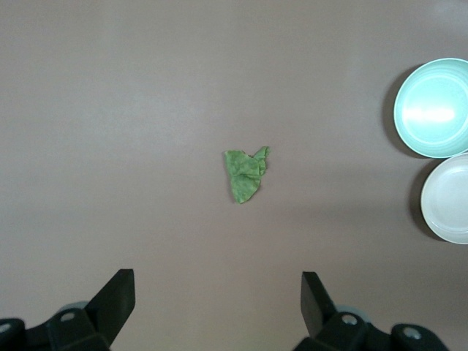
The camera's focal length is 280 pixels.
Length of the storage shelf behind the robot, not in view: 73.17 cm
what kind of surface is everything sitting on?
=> A smooth, plain greyish-beige surface
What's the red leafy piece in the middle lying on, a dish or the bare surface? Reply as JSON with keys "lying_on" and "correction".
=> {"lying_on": "bare surface", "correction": "the leafy piece is green, not red"}
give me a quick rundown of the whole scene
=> A crumpled green leafy piece lies near the middle of a plain greyish-beige surface. Two round dishes, one mint green and one white, sit at the right edge, partly cut off. Black gripper parts poke in from the bottom left and bottom right.
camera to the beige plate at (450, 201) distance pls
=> 61.6 centimetres
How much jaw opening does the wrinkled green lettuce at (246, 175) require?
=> 7.9 centimetres
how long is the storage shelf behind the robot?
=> 73.17 cm
